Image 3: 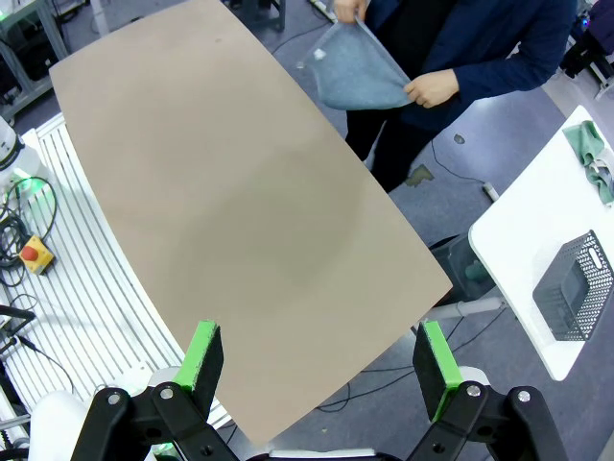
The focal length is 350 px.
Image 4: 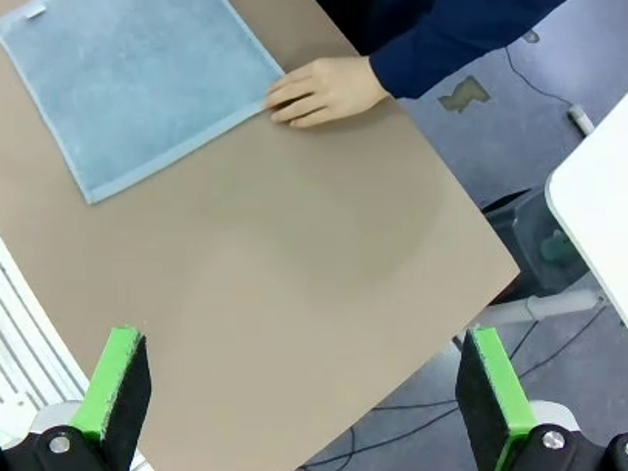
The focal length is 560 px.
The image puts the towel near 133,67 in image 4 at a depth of 76 cm.
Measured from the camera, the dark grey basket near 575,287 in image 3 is 92 cm away.
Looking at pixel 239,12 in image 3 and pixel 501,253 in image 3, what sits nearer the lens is pixel 501,253 in image 3.
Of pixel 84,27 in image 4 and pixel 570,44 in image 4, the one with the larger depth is pixel 570,44 in image 4.
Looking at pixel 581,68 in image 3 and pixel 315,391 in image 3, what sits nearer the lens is pixel 315,391 in image 3.
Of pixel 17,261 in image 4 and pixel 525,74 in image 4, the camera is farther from pixel 525,74 in image 4.
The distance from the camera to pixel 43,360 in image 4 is 78 cm.
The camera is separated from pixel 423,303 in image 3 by 79 cm.
